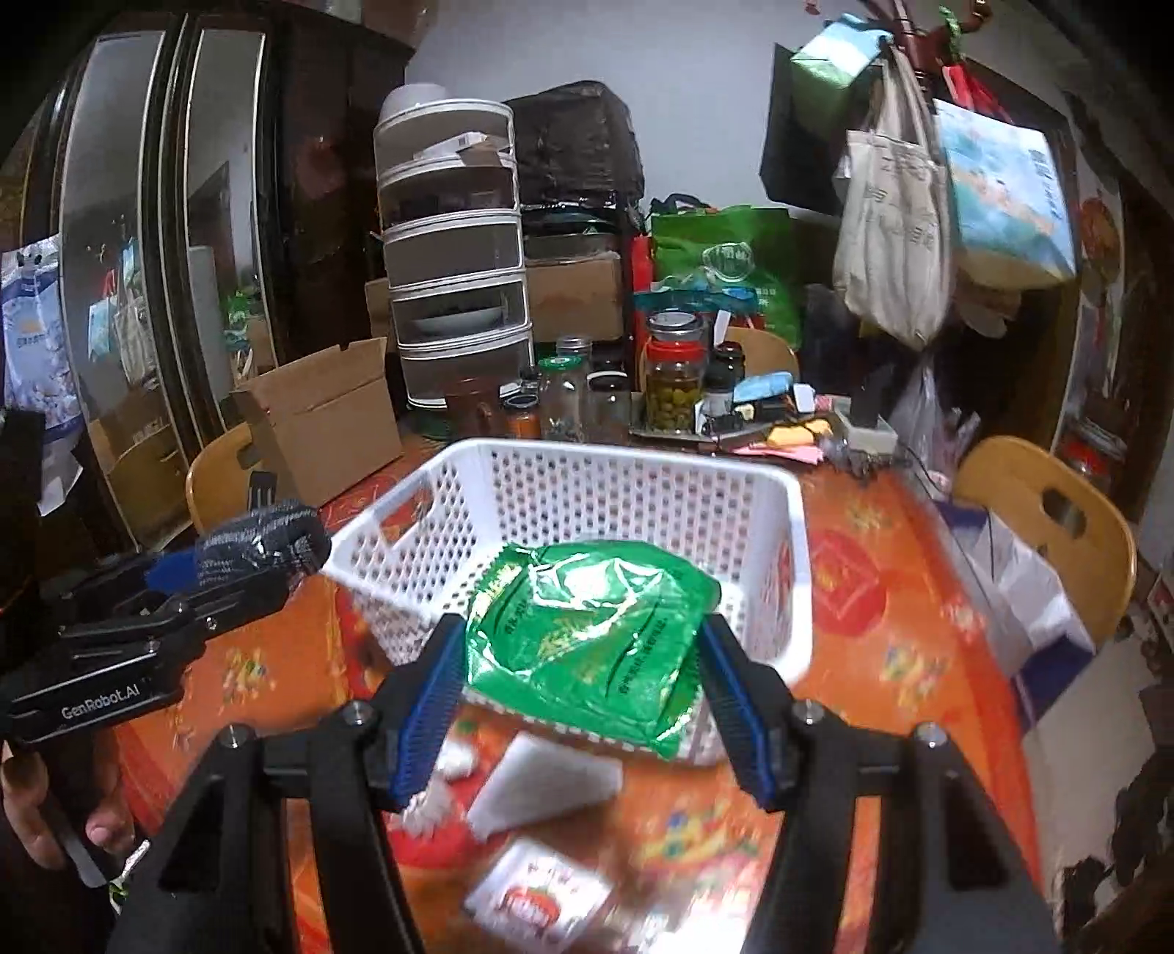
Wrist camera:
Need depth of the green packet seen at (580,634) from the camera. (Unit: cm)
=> I'd say 11.2 centimeters.
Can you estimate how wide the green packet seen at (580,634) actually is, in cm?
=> Something like 6.2 centimeters.
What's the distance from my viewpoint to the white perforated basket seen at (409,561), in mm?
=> Maybe 357 millimeters.
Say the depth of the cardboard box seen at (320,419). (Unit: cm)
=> The cardboard box seen at (320,419) sits about 54.2 centimeters away.
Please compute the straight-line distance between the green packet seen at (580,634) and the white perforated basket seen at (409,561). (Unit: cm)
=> roughly 28.5 centimeters
